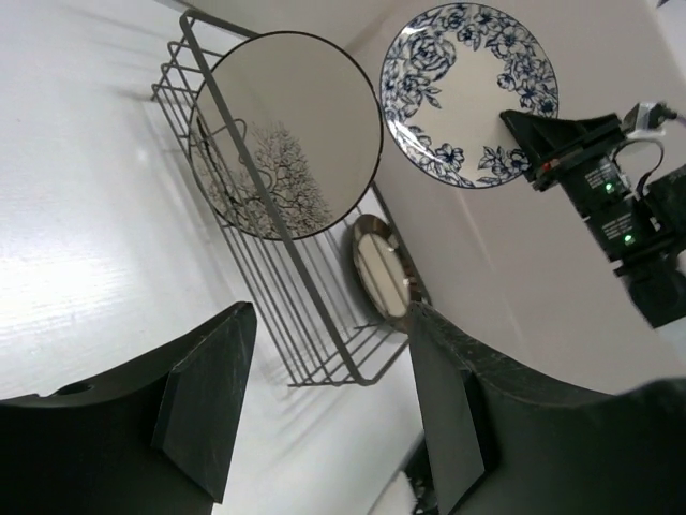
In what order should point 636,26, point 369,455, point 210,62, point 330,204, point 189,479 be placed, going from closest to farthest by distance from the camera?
1. point 189,479
2. point 330,204
3. point 369,455
4. point 210,62
5. point 636,26

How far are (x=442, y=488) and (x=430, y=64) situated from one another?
45.1 centimetres

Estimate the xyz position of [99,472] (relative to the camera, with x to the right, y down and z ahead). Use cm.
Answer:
(-3.6, 3.0, 6.0)

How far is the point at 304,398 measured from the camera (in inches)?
19.00

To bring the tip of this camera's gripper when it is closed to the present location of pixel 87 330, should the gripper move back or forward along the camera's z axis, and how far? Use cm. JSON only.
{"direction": "forward", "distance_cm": 16.8}

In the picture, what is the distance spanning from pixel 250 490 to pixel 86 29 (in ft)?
1.593

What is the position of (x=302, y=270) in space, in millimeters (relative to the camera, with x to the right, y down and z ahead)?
(-40, 7, 391)

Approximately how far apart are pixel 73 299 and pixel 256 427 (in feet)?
0.671

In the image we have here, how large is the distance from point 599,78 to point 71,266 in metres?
0.819

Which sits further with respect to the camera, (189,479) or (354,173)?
(354,173)

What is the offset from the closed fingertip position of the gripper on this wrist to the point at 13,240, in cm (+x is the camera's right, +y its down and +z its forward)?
(-23.4, -3.3, 15.0)

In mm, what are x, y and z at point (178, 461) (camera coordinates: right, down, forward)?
(-33, 39, 82)

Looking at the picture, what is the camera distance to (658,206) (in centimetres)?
42.6

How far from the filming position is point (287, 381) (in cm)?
47.3

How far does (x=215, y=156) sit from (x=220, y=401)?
1.257 ft

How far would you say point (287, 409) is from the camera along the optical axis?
45.7 centimetres

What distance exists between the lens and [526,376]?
0.264 feet

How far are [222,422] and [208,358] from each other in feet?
0.071

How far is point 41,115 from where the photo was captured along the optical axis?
0.353m

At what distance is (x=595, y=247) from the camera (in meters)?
0.758

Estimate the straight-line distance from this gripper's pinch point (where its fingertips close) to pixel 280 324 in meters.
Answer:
0.359

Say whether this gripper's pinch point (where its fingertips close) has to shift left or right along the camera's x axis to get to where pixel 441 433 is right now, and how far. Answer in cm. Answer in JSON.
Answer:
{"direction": "right", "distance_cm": 2.8}

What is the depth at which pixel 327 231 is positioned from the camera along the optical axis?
663mm

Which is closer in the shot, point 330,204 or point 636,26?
point 330,204

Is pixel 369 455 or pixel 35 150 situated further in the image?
pixel 369 455

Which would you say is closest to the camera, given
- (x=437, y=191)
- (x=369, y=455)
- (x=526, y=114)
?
(x=526, y=114)

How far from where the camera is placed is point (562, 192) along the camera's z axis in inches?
30.35
